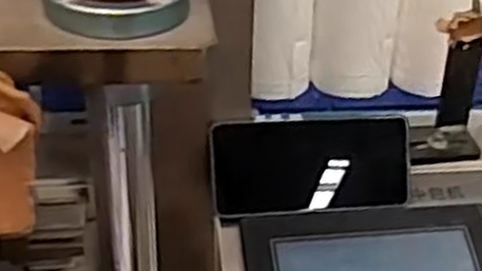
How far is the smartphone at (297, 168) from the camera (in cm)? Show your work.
Edges: (210, 173), (408, 155)
Real span across the view ~ 16.0 cm
Span in pixels = sqrt((408 - 210)**2 + (173 - 155)**2) = 199 px
Focal length ~ 830 px
Depth = focal length * real span / span in pixels = 830 * 16.0 / 199 = 66.7 cm
